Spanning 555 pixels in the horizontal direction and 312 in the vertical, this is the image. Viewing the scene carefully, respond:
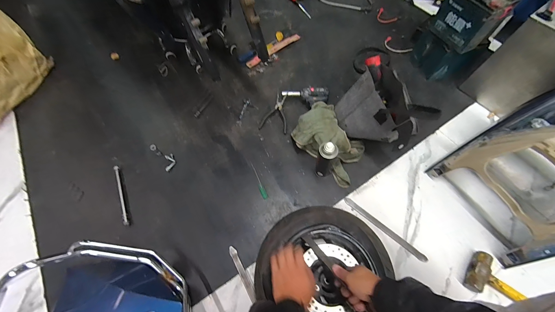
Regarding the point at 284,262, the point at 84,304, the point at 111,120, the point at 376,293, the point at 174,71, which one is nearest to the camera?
the point at 376,293

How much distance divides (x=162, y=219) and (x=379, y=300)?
66.1 cm

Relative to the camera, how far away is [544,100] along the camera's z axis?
67.8 cm

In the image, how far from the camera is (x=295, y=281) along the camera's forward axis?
54.2 cm

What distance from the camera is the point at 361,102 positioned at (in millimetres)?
806

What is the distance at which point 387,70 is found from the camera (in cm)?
89.7

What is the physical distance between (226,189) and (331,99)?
0.58 meters

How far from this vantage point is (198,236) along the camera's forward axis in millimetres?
748

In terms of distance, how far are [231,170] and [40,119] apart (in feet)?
2.77

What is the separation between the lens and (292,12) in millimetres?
1278

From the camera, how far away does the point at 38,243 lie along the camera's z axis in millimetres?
753

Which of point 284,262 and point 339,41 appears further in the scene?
point 339,41

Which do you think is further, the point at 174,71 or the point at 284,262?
the point at 174,71

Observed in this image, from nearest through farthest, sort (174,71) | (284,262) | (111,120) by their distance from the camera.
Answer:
(284,262), (111,120), (174,71)

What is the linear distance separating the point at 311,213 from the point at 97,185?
2.485 feet

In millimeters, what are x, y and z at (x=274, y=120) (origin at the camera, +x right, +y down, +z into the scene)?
(-14, -145, 960)

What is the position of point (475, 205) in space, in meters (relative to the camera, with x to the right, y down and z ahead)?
(0.668, 0.167, 0.792)

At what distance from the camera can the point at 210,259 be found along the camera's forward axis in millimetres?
717

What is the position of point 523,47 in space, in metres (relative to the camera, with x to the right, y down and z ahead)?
(0.828, -0.365, 0.791)

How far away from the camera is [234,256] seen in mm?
725

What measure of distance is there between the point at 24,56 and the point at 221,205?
1089 mm

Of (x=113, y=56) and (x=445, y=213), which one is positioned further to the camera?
(x=113, y=56)

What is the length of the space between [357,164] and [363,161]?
1.11 inches
